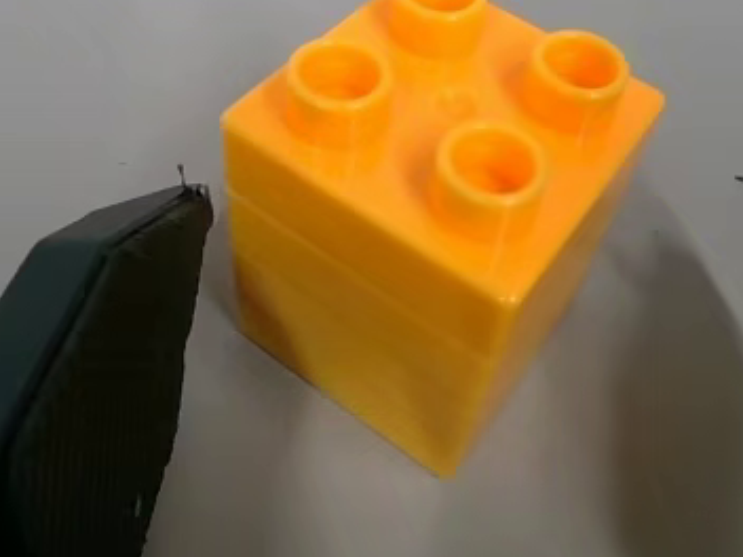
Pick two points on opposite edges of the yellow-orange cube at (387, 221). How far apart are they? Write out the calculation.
Real size ≈ 4.9 cm
Edge pixels: (289, 365), (523, 22)
Size in the image = √((523 − 289)² + (365 − 22)²) = 415 px
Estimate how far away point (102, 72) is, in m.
0.128
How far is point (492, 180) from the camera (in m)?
0.079
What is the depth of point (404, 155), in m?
0.080
